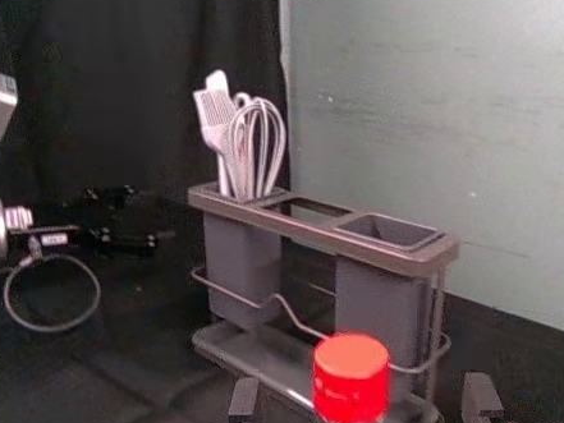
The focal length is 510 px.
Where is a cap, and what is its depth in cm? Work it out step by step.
Pixel: (349, 359)
Edges: (313, 378), (388, 378)
Size in the image = 388 - 313 = 75 px
Real size: about 2.8 cm
Distance = focal length * real size / size in the image = 510 * 2.8 / 75 = 19.0 cm
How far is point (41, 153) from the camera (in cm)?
84.7
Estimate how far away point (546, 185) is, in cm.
79.2
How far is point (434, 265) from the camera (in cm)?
31.5
